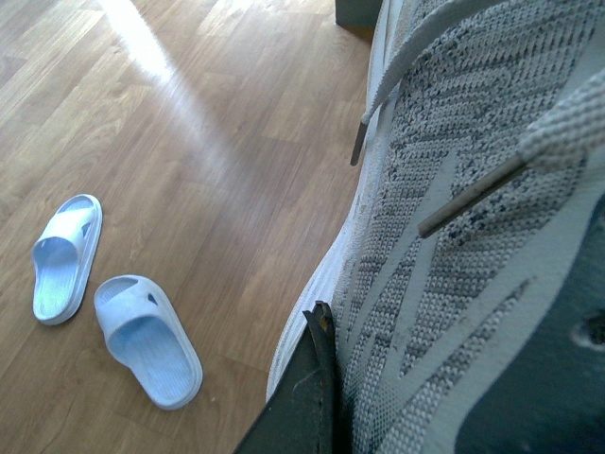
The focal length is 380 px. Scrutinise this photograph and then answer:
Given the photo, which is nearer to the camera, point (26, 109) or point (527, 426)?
point (527, 426)

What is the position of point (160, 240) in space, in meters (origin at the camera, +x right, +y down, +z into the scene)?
(-0.234, 0.014, 0.622)

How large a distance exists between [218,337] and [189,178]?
0.985 ft

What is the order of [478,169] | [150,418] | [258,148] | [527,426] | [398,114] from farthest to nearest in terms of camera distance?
[258,148]
[150,418]
[398,114]
[478,169]
[527,426]

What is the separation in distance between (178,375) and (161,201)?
300mm

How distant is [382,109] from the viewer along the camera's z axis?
0.11m

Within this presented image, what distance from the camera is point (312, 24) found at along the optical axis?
845mm

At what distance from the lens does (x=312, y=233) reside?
23.03 inches

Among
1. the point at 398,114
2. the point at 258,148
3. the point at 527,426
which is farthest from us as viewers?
the point at 258,148

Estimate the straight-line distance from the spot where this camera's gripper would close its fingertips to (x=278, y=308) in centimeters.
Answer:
44.3

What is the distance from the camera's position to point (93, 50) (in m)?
0.93

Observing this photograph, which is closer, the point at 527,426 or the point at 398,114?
the point at 527,426

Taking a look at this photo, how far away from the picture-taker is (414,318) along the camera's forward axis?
0.230ft

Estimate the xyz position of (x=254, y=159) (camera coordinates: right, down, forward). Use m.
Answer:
(-0.085, -0.130, 0.675)

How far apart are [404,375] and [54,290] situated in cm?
68.8

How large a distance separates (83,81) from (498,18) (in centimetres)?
101.5

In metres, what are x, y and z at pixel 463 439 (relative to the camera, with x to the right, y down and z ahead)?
(0.025, 0.032, 0.057)

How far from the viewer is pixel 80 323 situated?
57.0 centimetres

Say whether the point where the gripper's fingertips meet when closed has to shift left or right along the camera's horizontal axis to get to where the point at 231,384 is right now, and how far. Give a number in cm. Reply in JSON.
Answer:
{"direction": "left", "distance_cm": 10.2}

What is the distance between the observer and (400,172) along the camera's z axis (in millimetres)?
92

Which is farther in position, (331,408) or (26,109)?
(26,109)

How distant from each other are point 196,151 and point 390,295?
2.251ft

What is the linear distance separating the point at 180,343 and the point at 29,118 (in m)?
0.68

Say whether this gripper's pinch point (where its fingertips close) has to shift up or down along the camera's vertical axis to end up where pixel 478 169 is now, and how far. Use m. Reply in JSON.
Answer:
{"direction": "up", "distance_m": 0.033}

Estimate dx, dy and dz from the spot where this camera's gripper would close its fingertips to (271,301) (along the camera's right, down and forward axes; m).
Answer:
(-0.052, 0.078, 0.439)

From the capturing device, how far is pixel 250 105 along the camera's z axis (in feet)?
2.44

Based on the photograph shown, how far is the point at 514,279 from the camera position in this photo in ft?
0.20
